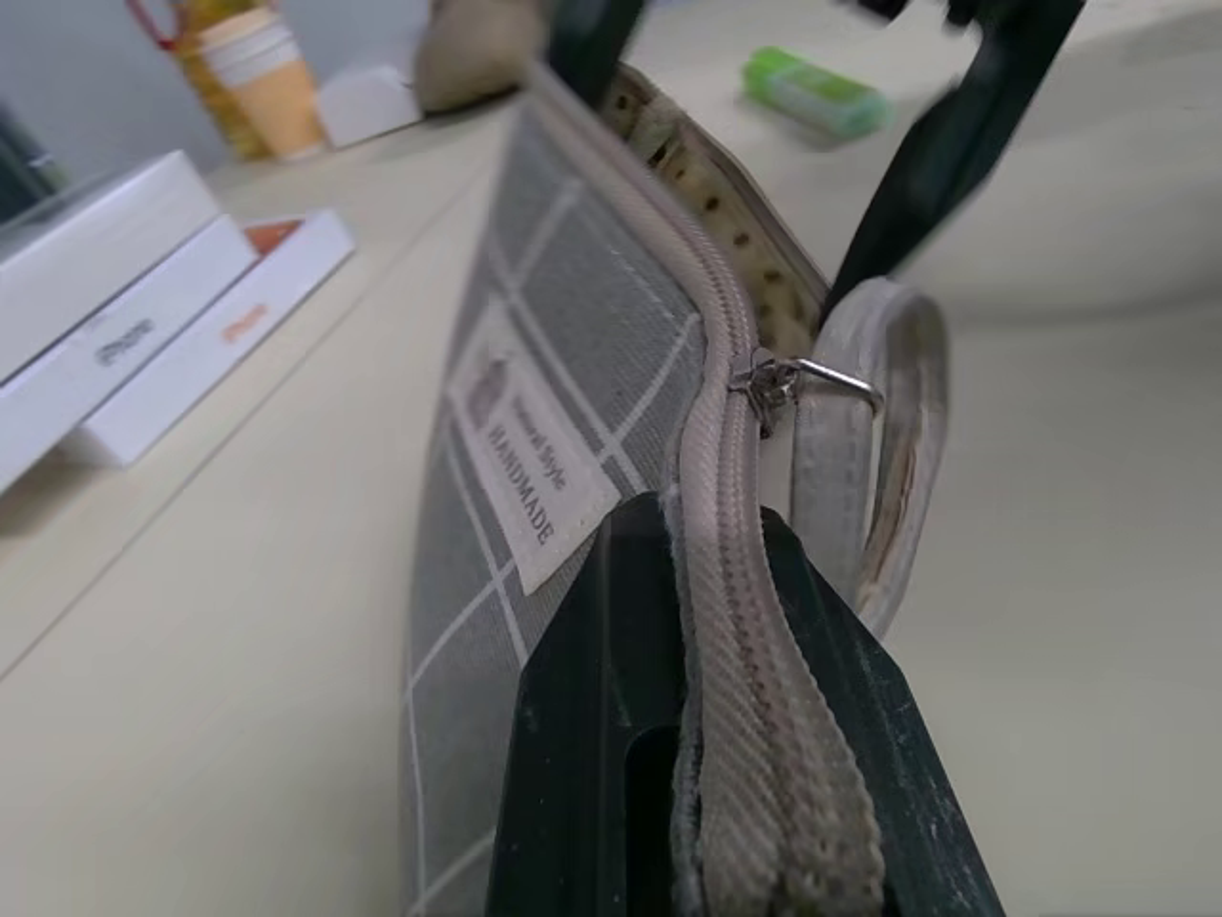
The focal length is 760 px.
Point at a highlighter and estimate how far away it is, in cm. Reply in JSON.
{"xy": [816, 90], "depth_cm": 33.5}
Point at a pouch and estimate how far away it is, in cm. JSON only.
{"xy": [552, 383], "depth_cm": 13.2}
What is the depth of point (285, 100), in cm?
58.8
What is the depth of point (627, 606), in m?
0.071
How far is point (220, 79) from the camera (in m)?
0.582
